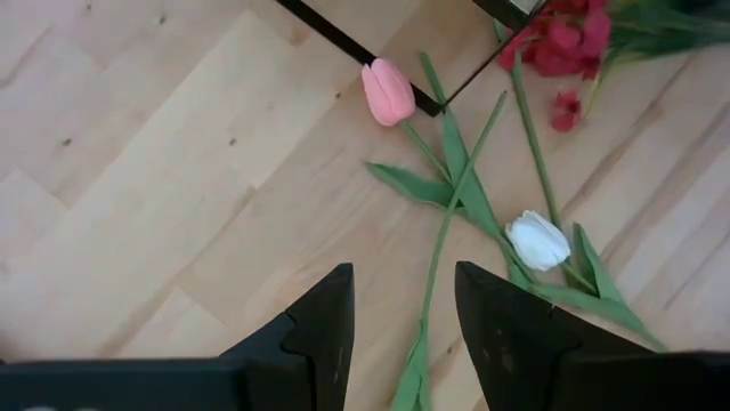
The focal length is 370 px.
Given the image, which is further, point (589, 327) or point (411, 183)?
point (411, 183)

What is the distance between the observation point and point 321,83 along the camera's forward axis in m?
0.274

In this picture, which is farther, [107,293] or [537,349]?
[107,293]

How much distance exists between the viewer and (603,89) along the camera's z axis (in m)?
0.289

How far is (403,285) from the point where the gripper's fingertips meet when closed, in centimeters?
17.4

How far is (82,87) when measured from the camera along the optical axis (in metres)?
0.262

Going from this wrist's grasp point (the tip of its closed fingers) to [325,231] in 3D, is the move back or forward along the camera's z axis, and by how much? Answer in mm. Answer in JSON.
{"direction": "forward", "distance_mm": 165}

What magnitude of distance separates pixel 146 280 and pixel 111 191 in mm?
69

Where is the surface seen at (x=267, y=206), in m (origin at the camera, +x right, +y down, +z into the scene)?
(-0.074, -0.002, 0.271)

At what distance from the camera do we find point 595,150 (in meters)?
0.289

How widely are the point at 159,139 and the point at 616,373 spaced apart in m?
0.295

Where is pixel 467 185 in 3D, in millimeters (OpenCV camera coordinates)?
(72, -17, 268)

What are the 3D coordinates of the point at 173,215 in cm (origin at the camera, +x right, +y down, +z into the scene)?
(-14.1, 0.4, 26.6)

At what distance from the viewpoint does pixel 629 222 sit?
29.1cm

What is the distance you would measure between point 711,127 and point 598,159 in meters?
0.100

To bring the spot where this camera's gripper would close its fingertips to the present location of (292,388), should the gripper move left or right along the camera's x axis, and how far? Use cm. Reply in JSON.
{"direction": "left", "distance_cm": 2.0}

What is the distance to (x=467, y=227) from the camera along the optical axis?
0.282 meters

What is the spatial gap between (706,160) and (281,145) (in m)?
0.339

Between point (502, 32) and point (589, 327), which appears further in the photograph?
point (502, 32)

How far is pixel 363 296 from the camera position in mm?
276

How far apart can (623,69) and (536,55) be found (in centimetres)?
7.4

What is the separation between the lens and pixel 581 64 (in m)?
0.278

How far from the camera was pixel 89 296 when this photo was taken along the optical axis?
262 mm

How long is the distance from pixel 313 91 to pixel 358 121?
0.040m

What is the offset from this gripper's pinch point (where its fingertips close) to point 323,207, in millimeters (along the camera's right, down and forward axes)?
(-43, -21, 165)
